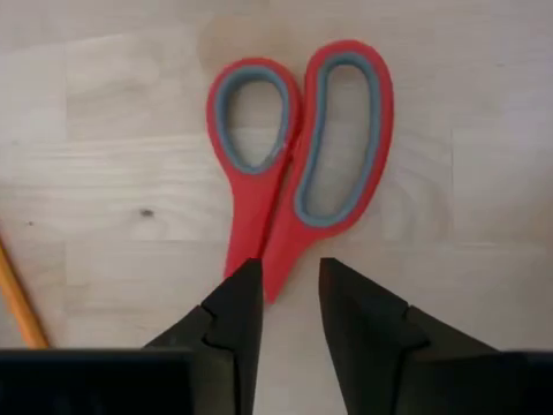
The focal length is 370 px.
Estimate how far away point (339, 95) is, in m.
0.151
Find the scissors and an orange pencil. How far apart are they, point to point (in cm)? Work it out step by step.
Scissors: pixel (275, 228), depth: about 14.9 cm
Orange pencil: pixel (35, 338), depth: about 18.0 cm
Offset across the image: about 12.8 cm
Depth offset = 18.0 - 14.9 = 3.1 cm
Straight-line distance = sqrt(offset across the image^2 + depth offset^2) = sqrt(12.8^2 + 3.1^2) = 13.2 cm
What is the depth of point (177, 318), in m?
0.168
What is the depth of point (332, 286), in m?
0.087
